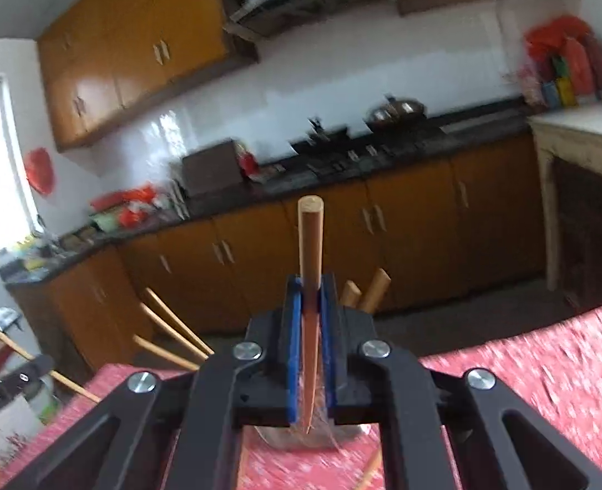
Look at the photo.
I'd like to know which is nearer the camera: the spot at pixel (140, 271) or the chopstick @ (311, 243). The chopstick @ (311, 243)
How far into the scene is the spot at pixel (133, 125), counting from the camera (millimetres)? 2186 millimetres
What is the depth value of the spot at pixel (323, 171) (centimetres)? 157.3 centimetres
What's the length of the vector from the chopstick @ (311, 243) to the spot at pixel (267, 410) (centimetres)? 5.1 centimetres
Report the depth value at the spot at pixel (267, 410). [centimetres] 7.0 centimetres
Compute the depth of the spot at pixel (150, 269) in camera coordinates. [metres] 1.868 metres
